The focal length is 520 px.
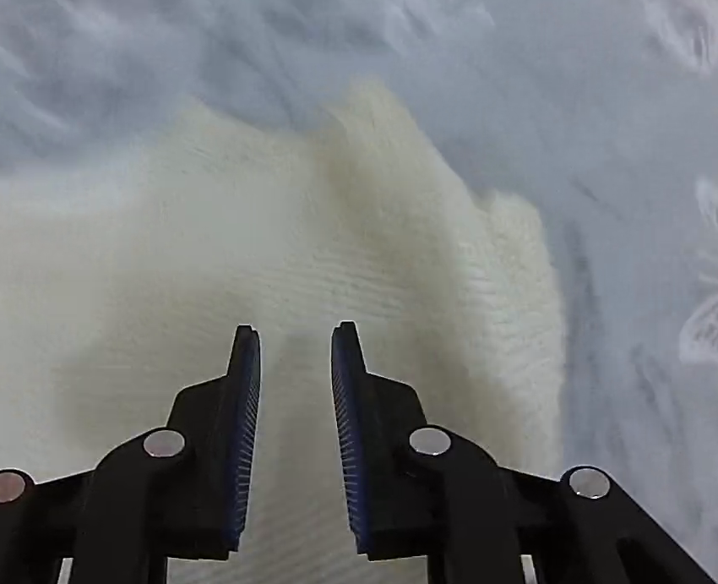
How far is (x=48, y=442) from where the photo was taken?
173mm

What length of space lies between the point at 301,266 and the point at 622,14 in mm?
196

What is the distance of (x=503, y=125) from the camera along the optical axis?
0.198 metres

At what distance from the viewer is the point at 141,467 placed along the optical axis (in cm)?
7.5

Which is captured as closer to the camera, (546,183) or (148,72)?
(546,183)

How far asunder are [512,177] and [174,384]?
0.145 metres

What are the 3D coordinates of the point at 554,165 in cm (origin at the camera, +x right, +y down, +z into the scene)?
(7.7, -4.7, 19.1)

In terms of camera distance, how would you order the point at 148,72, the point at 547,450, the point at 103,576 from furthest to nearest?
the point at 148,72
the point at 547,450
the point at 103,576

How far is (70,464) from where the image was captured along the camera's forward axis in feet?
0.557

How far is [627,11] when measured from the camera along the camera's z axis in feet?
0.683

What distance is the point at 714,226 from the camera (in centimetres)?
17.7

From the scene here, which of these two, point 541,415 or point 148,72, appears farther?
point 148,72

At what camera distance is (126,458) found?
7.6cm

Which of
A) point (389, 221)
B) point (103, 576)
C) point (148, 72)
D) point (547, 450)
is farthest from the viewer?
point (148, 72)

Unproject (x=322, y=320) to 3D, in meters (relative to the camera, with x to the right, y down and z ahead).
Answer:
(-0.012, 0.010, 0.179)

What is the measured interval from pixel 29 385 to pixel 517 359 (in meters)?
0.182

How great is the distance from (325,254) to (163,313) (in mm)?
63

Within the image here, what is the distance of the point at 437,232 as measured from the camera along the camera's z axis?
0.175 metres

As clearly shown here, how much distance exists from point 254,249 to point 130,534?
13.7 cm

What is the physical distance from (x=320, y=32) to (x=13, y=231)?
17.0 centimetres

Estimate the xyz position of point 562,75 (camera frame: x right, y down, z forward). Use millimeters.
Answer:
(91, -90, 202)

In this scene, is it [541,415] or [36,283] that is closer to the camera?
[541,415]

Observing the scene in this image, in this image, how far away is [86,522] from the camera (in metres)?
0.063
